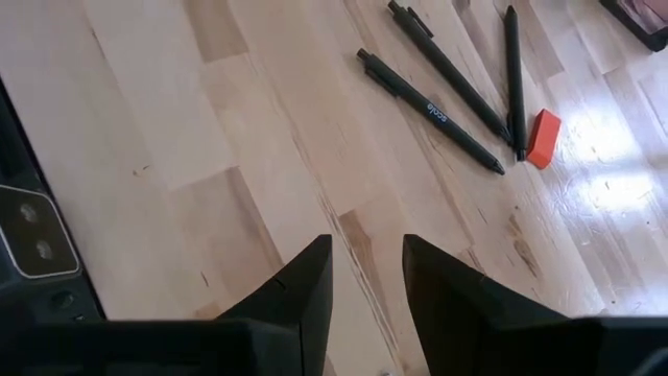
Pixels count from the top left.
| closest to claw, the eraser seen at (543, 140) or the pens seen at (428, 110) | the pens |
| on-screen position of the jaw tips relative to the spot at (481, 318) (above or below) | above |
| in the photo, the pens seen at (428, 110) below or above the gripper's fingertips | above |
